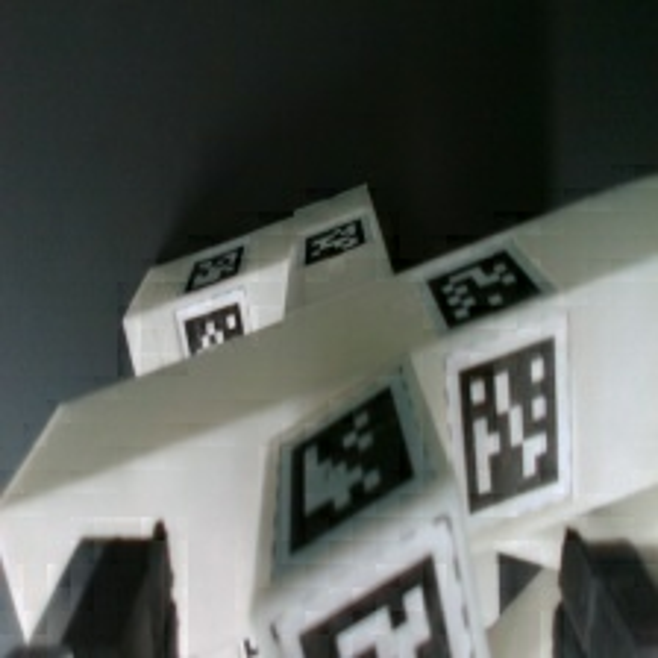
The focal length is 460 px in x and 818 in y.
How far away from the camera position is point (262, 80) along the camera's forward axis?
18.4 centimetres

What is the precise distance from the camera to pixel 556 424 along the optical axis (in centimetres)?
10.4

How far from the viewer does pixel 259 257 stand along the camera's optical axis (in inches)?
6.87

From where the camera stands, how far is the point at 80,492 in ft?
0.332

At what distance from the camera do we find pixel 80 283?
0.198 m

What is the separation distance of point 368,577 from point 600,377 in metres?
0.065

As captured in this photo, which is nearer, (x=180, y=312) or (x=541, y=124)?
(x=180, y=312)

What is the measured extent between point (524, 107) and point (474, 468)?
0.383ft

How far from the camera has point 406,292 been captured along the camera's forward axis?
11.6 cm

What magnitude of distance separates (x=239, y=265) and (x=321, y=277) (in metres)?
0.042

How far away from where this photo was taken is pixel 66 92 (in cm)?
18.3

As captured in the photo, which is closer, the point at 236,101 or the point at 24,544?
the point at 24,544

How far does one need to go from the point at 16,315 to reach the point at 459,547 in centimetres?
20.4

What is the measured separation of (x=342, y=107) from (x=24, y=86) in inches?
4.91

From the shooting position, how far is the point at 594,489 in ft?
0.356

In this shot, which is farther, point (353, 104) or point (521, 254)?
point (353, 104)

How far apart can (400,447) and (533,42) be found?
0.475ft

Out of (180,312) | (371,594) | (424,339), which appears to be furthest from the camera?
(180,312)

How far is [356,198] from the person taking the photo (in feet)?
0.601

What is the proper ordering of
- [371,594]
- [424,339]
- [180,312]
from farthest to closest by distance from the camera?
[180,312] > [424,339] > [371,594]

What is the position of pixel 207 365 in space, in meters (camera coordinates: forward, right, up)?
(0.119, -0.033, -0.006)

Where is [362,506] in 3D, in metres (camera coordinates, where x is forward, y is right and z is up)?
(0.075, 0.005, -0.017)

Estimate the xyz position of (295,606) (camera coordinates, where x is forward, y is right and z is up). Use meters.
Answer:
(0.070, -0.006, -0.024)
